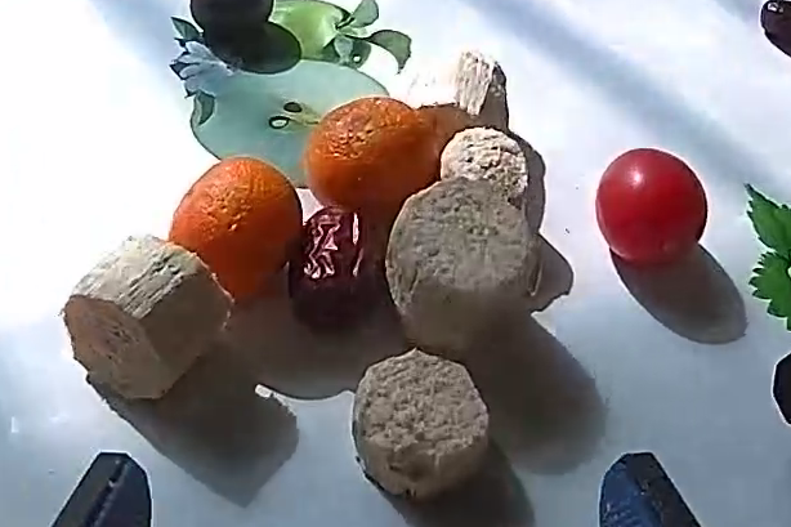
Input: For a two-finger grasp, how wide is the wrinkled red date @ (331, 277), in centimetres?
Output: 1.9 cm
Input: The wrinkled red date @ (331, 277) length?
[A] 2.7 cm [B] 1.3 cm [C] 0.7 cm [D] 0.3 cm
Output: [A]
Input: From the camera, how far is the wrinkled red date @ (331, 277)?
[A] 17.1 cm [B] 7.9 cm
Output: [A]
